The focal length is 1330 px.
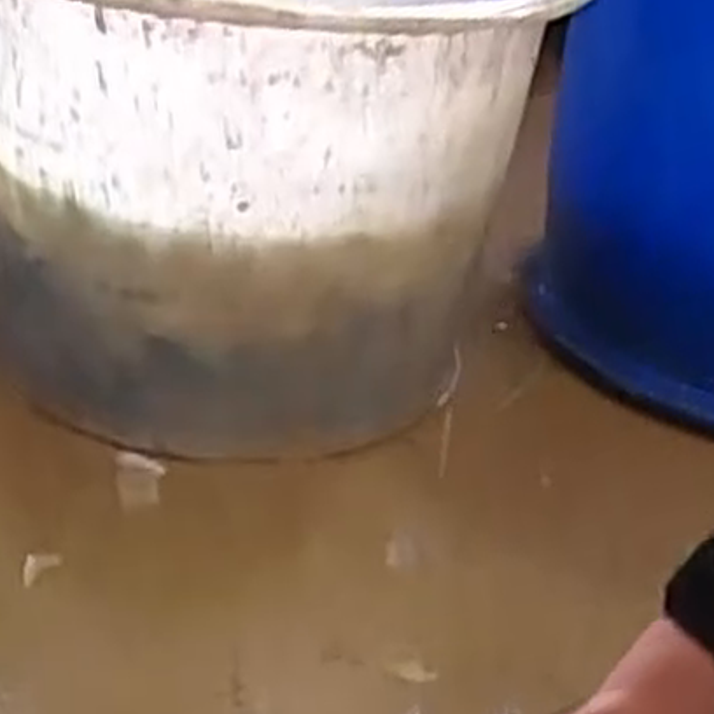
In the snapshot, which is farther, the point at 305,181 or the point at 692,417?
the point at 692,417

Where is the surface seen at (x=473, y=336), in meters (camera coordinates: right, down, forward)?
(0.134, -0.022, 1.565)

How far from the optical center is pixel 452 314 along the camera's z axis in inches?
57.71

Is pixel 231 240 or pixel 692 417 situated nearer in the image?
pixel 231 240

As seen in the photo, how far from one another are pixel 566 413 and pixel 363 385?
215 mm

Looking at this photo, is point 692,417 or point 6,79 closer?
point 6,79

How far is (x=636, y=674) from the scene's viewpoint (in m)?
0.384

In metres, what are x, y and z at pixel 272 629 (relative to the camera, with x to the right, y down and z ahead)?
(-0.071, 0.227, 1.098)

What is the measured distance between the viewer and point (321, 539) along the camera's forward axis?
1.204 metres

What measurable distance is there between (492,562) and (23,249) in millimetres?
528

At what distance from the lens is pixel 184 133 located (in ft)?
3.704

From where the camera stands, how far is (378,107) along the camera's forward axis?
1.126 meters

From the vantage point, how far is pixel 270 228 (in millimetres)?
1153

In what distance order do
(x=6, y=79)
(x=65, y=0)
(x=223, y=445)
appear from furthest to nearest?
(x=223, y=445), (x=6, y=79), (x=65, y=0)

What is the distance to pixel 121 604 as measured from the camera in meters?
1.100

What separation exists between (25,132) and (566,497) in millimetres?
608

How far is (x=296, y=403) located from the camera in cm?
135.1

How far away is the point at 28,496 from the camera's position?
47.67 inches

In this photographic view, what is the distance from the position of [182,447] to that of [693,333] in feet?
1.756

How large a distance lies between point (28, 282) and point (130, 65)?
0.280 meters

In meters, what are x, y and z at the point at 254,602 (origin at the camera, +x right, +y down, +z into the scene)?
(-0.087, 0.209, 1.118)

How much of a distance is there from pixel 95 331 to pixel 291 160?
10.66 inches

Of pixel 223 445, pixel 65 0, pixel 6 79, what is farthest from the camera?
pixel 223 445
